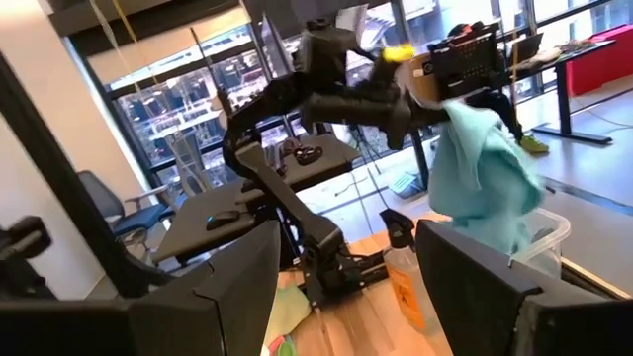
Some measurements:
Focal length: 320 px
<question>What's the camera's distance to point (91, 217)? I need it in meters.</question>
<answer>0.55 m</answer>
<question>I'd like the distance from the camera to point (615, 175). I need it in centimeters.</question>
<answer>217 cm</answer>
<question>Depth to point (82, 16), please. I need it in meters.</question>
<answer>2.90 m</answer>
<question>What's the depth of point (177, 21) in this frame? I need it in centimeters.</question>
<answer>307 cm</answer>
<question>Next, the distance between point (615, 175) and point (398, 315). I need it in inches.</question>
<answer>97 in</answer>
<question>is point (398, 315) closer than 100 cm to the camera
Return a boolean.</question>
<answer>True</answer>
